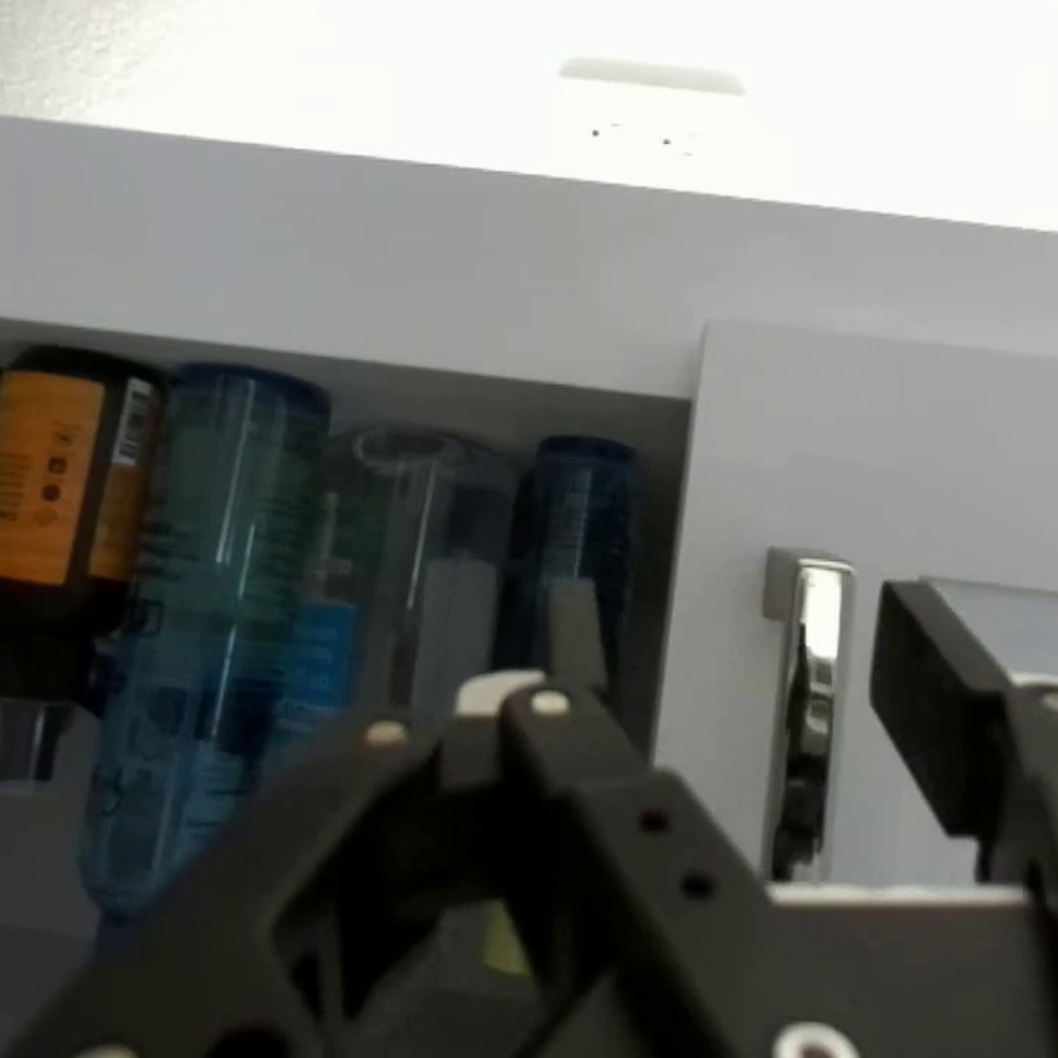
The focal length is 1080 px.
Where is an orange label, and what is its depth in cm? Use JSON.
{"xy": [49, 406], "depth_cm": 29.6}
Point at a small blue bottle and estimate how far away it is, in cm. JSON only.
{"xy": [199, 666], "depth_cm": 29.7}
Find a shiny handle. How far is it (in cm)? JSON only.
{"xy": [805, 575], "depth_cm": 22.2}
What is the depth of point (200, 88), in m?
0.638
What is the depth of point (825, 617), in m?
0.221
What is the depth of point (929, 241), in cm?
27.9
